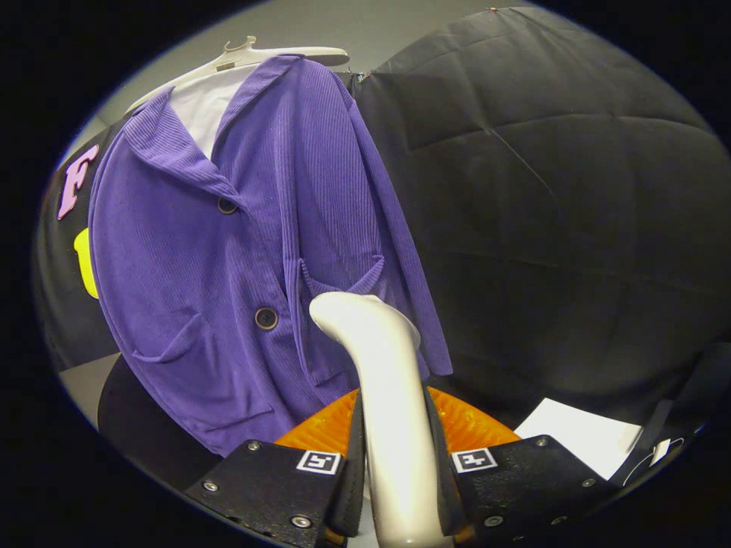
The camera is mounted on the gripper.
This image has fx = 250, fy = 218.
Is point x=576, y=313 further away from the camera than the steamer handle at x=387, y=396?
yes

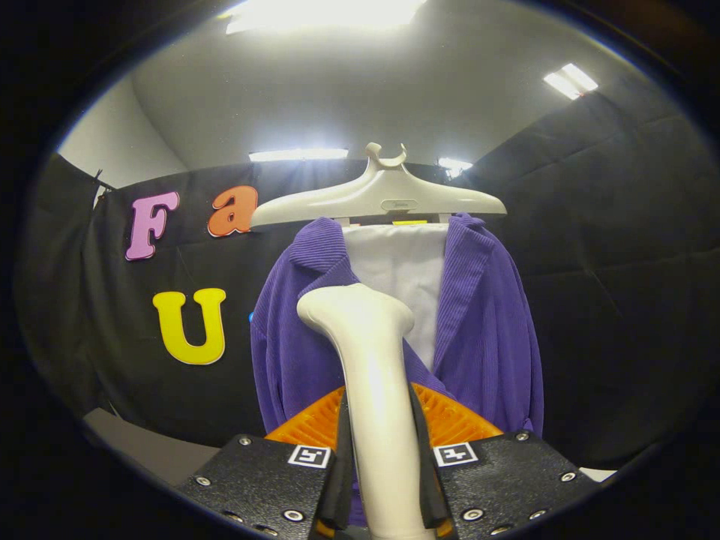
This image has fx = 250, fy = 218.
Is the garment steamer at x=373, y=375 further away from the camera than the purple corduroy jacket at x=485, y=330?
no

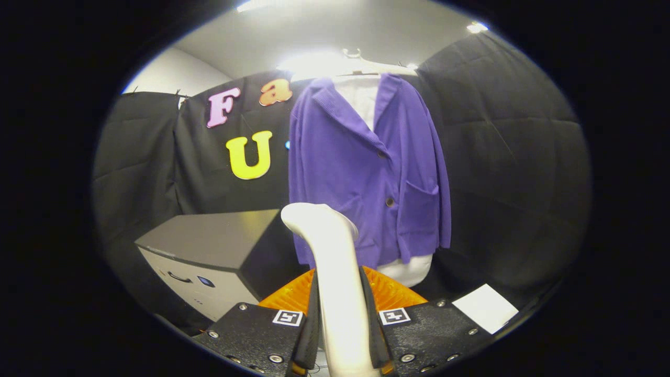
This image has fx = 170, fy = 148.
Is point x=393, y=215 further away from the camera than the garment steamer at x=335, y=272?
yes

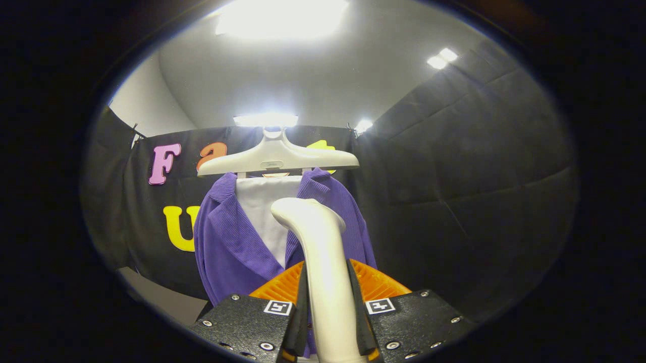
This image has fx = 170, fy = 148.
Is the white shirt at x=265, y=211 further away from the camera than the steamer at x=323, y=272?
yes

